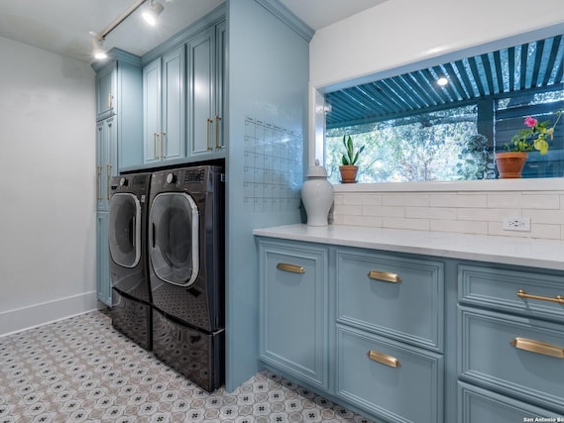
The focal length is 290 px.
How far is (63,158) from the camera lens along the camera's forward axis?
2836 mm

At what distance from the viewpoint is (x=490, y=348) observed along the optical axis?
1.06 m

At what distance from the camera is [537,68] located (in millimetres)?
2326

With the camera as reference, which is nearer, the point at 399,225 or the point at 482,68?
the point at 399,225

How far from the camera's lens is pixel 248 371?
1.80 metres

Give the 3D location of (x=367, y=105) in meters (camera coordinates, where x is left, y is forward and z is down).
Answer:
(-0.84, 2.83, -1.04)

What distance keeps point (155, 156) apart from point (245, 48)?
54.2 inches

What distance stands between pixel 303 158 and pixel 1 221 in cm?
257

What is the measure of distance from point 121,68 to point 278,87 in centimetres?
166

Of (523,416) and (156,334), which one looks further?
(156,334)

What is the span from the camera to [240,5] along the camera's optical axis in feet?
5.69

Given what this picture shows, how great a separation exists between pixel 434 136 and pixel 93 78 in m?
3.29

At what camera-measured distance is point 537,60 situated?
228 cm

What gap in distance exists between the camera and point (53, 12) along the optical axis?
2.15 meters

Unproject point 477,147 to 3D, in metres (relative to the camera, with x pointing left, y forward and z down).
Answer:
(-1.41, 2.07, -0.47)

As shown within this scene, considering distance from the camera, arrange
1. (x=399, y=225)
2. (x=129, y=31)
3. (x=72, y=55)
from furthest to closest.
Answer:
1. (x=72, y=55)
2. (x=129, y=31)
3. (x=399, y=225)

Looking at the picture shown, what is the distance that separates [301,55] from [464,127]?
141 cm

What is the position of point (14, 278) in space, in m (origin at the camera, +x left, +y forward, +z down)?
(2.30, 2.59, 0.58)

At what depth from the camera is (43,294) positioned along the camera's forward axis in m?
2.73

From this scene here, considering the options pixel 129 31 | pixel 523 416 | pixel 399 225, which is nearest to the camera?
pixel 523 416

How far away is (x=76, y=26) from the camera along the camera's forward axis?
2318mm

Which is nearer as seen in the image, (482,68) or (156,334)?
(156,334)

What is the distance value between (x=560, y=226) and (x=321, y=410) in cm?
153
